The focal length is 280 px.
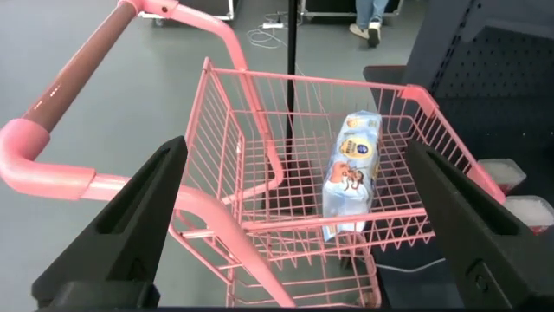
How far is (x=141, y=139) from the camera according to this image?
1454 millimetres

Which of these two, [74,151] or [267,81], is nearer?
[74,151]

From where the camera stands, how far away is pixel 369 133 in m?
0.52

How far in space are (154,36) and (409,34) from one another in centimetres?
194.1

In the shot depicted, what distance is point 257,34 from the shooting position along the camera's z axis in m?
2.21

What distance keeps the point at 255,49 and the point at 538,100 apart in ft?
5.71

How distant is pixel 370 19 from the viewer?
200.1 cm

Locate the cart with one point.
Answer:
(260, 78)

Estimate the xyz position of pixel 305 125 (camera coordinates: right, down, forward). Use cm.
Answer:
(15.3, -19.2, 150.2)

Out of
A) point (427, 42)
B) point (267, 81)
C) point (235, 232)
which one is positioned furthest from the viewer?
point (267, 81)

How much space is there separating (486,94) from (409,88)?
0.670 ft

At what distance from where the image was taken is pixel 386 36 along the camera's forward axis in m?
2.16

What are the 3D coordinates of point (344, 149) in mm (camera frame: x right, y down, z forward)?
(119, -22, 501)

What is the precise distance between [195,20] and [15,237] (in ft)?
3.70

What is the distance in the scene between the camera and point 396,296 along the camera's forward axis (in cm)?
85.8

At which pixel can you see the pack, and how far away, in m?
(351, 173), 0.459 m

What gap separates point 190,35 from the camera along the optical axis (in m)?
2.14

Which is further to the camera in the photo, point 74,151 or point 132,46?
point 132,46

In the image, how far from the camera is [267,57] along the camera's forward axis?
2018 mm
